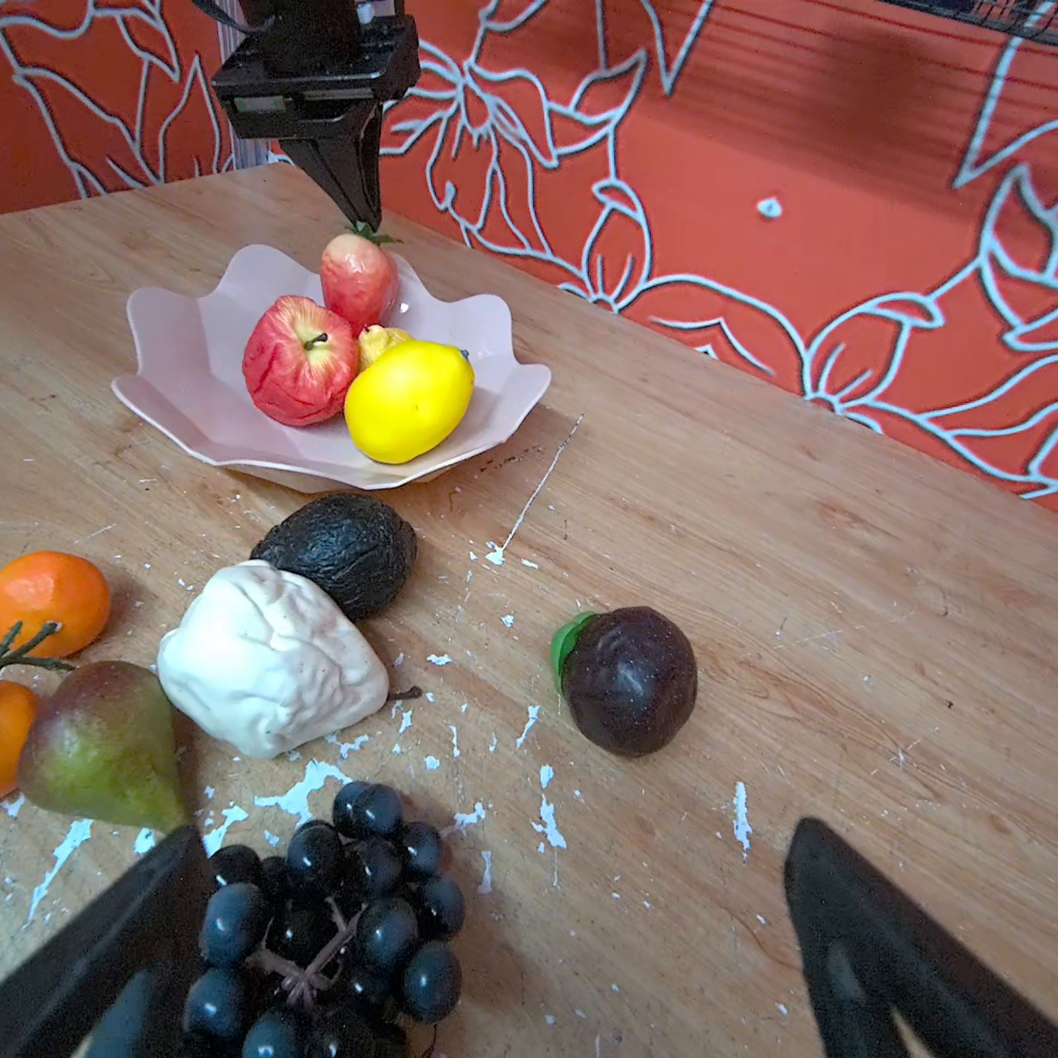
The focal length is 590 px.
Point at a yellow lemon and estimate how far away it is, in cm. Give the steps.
Location: (409, 394)
Edges: (356, 446), (463, 353)
Span in the image = sqrt((463 - 356)**2 + (446 - 353)**2) = 142 px
Actual span ~ 8.4 cm
Depth = focal length * actual span / span in the image = 590 * 8.4 / 142 = 34.9 cm
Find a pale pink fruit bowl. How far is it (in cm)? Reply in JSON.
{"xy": [186, 391], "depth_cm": 35.9}
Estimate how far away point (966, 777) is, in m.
0.308
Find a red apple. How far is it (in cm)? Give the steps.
Location: (303, 350)
Edges: (276, 420), (323, 307)
Span in the image = sqrt((323 - 276)**2 + (420 - 307)**2) = 122 px
Actual span ~ 7.3 cm
Depth = focal length * actual span / span in the image = 590 * 7.3 / 122 = 35.3 cm
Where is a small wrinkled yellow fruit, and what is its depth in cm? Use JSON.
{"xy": [380, 339], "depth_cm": 39.1}
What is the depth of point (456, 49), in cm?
59.8
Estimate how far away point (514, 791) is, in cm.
26.3
